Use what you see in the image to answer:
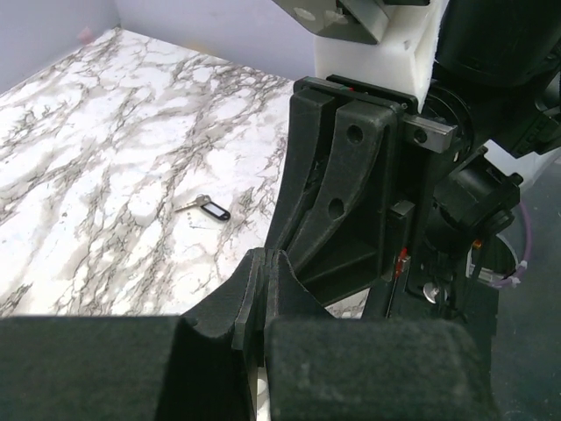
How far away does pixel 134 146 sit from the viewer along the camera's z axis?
0.558 meters

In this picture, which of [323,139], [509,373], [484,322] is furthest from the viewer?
[484,322]

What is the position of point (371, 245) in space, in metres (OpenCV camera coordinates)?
(0.045, 0.016, 0.177)

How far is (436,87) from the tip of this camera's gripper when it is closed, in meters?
0.131

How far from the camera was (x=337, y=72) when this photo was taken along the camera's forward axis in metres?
0.163

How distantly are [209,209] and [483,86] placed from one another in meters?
0.375

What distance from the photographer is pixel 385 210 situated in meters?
0.160

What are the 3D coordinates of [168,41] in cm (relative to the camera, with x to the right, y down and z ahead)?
(-26.5, -39.9, 78.7)

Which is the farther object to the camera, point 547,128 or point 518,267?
point 518,267

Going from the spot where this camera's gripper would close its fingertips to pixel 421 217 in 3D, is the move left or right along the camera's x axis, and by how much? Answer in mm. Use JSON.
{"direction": "right", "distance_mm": 75}

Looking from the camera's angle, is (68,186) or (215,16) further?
(215,16)

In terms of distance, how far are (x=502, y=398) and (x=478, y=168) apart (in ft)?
0.822

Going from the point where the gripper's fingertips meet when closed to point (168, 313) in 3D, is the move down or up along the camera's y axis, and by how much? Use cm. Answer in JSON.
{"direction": "down", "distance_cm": 9.6}

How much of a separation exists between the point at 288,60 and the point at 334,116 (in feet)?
2.007

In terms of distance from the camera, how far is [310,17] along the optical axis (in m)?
0.142

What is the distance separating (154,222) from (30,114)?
338 millimetres

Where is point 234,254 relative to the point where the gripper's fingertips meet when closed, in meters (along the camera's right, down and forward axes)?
(-0.057, 0.034, 0.302)

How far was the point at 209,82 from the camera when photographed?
0.677m

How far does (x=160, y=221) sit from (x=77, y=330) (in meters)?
0.466

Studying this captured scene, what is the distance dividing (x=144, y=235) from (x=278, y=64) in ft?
1.517

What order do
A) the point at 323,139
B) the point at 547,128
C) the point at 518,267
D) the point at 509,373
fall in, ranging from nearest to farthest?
the point at 323,139
the point at 547,128
the point at 509,373
the point at 518,267

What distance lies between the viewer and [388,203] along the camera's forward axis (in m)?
0.159

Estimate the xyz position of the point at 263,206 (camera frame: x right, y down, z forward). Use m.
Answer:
(-0.029, -0.012, 0.502)

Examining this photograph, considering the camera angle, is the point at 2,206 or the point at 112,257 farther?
the point at 2,206

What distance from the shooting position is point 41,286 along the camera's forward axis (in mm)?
407

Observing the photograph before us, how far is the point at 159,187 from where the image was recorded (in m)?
0.509

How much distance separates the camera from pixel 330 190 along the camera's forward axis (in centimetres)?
15.2
